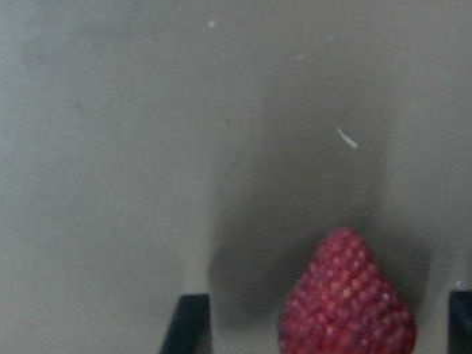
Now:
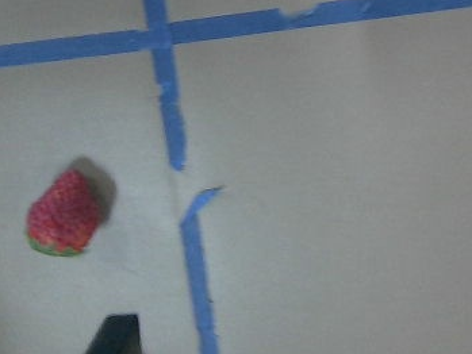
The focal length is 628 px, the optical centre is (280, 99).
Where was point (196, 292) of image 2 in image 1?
out of view
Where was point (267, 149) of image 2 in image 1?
out of view
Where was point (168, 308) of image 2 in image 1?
out of view
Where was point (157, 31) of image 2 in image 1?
out of view
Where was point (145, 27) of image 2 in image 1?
out of view
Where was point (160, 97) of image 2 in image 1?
out of view
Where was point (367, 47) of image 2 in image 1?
out of view
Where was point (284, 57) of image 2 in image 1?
out of view
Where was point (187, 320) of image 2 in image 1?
out of view
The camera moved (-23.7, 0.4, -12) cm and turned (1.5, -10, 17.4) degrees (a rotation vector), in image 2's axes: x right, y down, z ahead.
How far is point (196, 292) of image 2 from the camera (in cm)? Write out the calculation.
Match in image 1: out of view, so can't triangulate
Estimated depth ≈ 30.2 cm
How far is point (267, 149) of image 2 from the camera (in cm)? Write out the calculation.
Match in image 1: out of view, so can't triangulate
Estimated depth ≈ 28.3 cm
